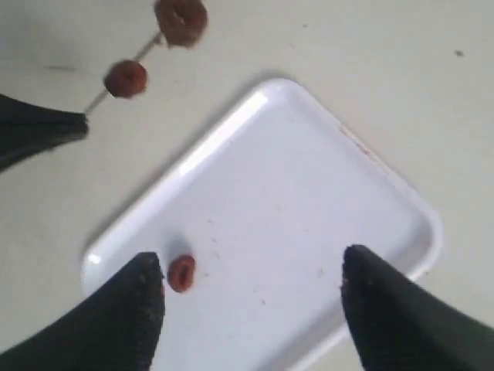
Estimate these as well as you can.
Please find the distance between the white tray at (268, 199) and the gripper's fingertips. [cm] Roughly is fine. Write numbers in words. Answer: nineteen centimetres
